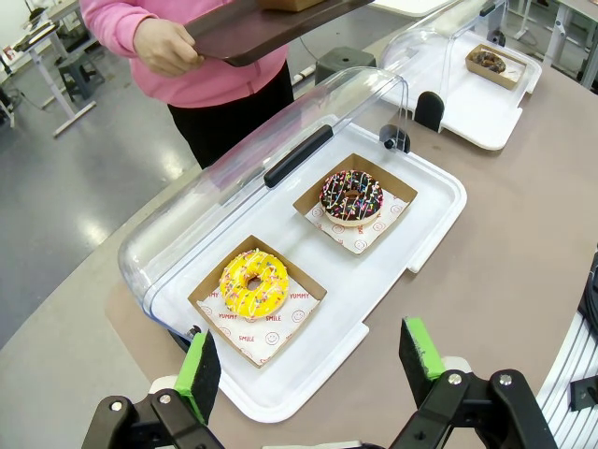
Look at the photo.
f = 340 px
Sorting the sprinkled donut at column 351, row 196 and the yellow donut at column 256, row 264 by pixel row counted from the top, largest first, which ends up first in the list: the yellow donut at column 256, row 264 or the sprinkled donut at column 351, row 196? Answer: The yellow donut.
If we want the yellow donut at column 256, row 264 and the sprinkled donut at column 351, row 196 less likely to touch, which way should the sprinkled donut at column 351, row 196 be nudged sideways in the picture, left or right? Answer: Right.
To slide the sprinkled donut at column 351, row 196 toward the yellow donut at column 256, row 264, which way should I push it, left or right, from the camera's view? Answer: Left.
